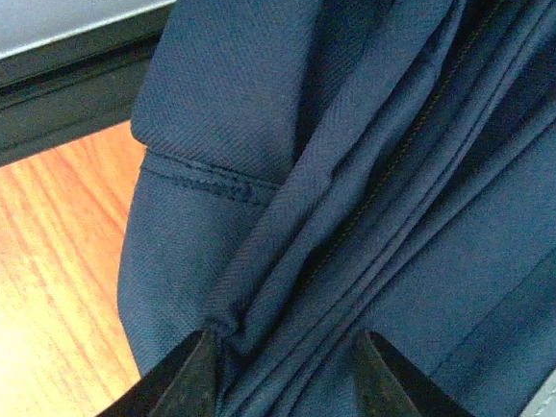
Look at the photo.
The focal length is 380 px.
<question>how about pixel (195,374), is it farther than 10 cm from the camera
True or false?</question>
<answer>false</answer>
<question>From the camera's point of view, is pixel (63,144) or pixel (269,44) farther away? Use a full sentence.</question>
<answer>Seen from the camera, of pixel (269,44) and pixel (63,144) the further one is pixel (63,144).</answer>
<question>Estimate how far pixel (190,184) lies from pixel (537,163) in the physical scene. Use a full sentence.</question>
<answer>The segment joining pixel (537,163) and pixel (190,184) has a length of 9.6 cm.</answer>
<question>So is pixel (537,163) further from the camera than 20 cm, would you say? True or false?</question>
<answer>false</answer>
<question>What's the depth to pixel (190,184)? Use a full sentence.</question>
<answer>The camera's distance to pixel (190,184) comes out to 10.1 cm.</answer>
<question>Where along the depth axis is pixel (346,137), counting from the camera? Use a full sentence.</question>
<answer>The camera is separated from pixel (346,137) by 9.3 cm.</answer>
